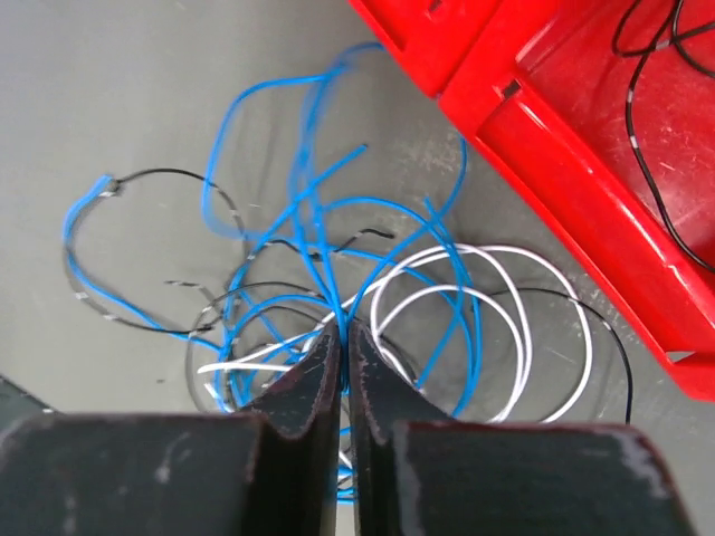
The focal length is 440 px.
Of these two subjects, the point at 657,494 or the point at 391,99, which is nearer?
the point at 657,494

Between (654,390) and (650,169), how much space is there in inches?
3.23

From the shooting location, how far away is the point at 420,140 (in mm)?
167

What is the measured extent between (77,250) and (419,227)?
0.191 meters

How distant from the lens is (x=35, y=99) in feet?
0.729

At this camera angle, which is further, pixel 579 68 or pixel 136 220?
pixel 136 220

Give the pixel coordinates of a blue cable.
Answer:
[322,274]

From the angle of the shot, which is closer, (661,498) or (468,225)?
(661,498)

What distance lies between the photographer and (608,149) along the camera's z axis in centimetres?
14.5

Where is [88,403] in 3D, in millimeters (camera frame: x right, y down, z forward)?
(-168, 83, 271)

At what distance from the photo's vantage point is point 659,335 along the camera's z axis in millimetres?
124

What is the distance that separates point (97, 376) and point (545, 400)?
9.79 inches

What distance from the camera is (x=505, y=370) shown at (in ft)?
0.588

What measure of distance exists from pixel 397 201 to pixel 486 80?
0.070 metres

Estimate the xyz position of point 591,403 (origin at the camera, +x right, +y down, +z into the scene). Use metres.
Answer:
(0.092, 0.052, 0.171)

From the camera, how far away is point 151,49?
0.636 ft

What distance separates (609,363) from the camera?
0.165 meters

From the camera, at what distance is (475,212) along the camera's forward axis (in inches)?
6.58
